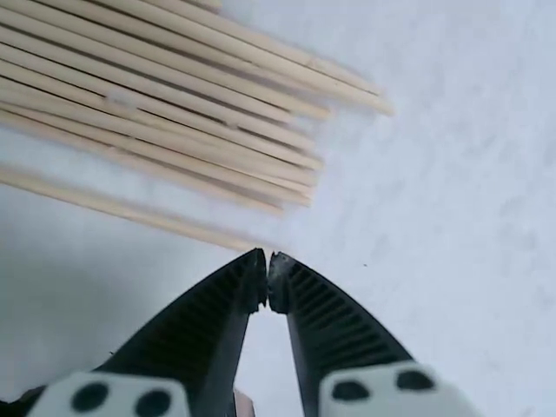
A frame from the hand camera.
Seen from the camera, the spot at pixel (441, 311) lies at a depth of 20.3 cm.
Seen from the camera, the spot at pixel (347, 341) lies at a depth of 9.1 cm.
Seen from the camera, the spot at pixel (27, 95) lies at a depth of 15.6 cm.
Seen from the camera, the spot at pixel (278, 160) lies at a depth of 17.3 cm.
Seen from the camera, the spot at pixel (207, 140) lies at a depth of 16.8 cm.
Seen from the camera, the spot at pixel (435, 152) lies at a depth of 17.5 cm.
